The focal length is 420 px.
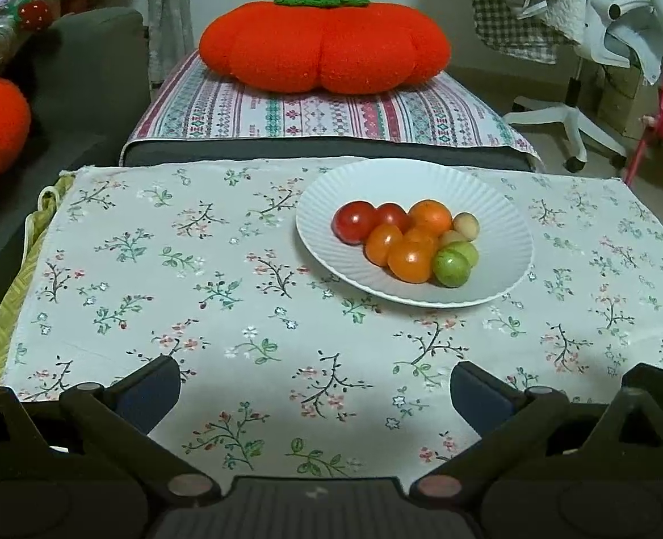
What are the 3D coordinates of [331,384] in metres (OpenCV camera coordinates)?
(0.000, 0.078, 0.281)

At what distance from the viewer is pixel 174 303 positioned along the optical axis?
32.3 cm

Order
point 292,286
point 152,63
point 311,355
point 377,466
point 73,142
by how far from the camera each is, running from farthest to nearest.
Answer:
point 152,63
point 73,142
point 292,286
point 311,355
point 377,466

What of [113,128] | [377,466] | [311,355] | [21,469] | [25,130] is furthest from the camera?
[113,128]

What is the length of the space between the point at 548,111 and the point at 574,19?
0.512m

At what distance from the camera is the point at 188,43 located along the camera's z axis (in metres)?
1.655

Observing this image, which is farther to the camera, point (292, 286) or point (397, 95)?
point (397, 95)

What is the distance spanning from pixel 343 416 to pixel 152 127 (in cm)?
40.4

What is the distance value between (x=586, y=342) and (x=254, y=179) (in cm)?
37.0

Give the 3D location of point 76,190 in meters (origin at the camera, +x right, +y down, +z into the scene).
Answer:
(-0.269, -0.083, 0.384)

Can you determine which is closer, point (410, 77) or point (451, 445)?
point (451, 445)

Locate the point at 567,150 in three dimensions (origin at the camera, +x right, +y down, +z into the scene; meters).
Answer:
(0.917, -0.455, 1.406)

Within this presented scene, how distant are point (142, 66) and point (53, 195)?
1.061 ft

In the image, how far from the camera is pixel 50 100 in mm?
472

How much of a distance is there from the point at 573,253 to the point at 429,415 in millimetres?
272

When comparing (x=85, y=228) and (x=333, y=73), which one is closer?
(x=85, y=228)

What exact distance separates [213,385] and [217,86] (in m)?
0.446

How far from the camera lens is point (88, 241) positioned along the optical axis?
35.3cm

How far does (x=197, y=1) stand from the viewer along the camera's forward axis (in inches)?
63.96

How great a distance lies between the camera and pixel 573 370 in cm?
29.4

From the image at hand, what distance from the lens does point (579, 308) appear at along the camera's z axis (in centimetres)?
34.8

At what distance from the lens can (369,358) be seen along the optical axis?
30.0 centimetres

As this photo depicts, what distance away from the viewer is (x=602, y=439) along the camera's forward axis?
2.49 inches
